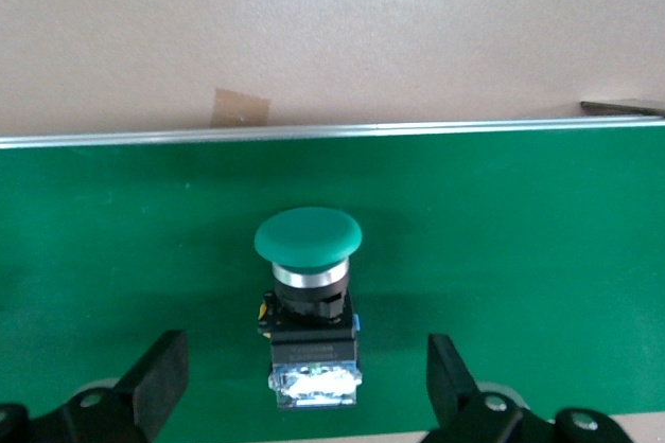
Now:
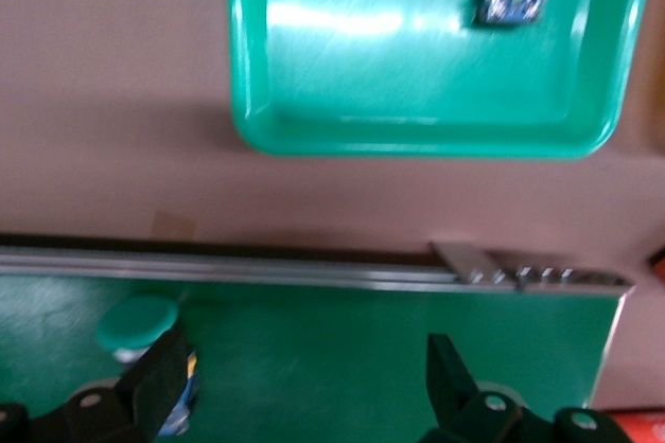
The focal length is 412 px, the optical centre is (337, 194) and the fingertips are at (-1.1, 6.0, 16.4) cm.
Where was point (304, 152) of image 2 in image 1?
out of view
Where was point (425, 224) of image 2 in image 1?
[573, 77]
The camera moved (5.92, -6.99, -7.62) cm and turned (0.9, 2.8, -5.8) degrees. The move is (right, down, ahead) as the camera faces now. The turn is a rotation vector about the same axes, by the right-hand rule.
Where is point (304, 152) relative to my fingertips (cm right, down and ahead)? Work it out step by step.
In image 1: out of view, so can't triangulate
Depth ≈ 26.3 cm
Right of the camera = (x − centre x) × depth / focal length = (304 − 337) × 26.3 / 412 = -2.1 cm
Down from the camera = (y − centre y) × depth / focal length = (152 − 194) × 26.3 / 412 = -2.7 cm
Offset = (right, down, depth) − fingertips = (-2.1, -2.7, 26.3) − (-1.1, 6.0, 16.4) = (-1.0, -8.7, 9.9) cm
Would the fingertips close on that exact spot? no
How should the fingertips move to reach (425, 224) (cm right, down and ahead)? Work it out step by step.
In image 1: (573, 77)
Lens distortion: small
Corrected for the turn = (573, 77) rotated by (-0.9, -2.8, 5.8) degrees = (556, 110)
Shift in x = 556 − 425 = 131 px
Pixels from centre = 556 − 337 = 219 px
Depth = (focal length × move right − pixels from centre × move ahead) / shift = (412 × 5.92 − 219 × (-7.62)) / 131 = (2439.04 − (-1668.78)) / 131 = 4107.82 / 131 = 31.4 cm
Right of the camera = (x − centre x) × depth / focal length = (425 − 337) × 31.4 / 412 = 6.7 cm
Down from the camera = (y − centre y) × depth / focal length = (224 − 194) × 31.4 / 412 = 2.3 cm
Offset = (right, down, depth) − fingertips = (6.7, 2.3, 31.4) − (-1.1, 6.0, 16.4) = (7.8, -3.7, 15.0) cm
Would the fingertips close on that exact spot? no
